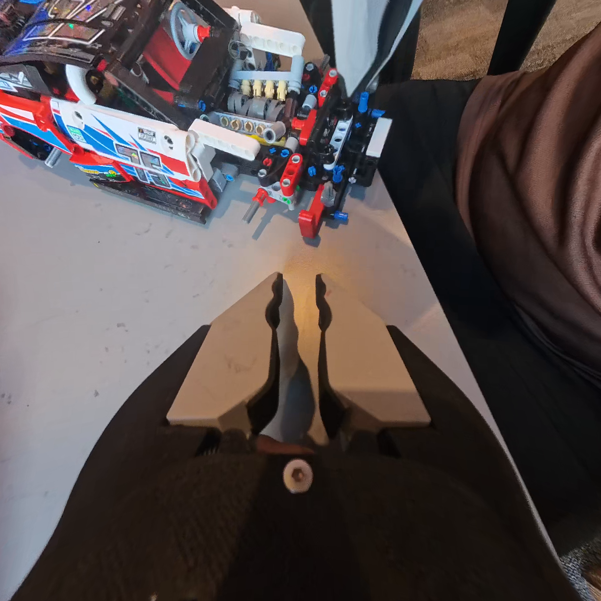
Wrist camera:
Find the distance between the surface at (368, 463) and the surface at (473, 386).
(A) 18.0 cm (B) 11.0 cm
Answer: (B) 11.0 cm
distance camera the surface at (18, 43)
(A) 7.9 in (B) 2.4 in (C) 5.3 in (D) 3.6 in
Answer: (C) 5.3 in
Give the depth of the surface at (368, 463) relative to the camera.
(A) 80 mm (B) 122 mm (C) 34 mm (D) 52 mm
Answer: (D) 52 mm
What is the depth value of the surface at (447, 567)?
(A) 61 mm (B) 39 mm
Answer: (B) 39 mm
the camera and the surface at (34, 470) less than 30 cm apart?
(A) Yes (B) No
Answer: (A) Yes
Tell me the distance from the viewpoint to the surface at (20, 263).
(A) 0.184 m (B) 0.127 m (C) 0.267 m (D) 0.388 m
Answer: (A) 0.184 m
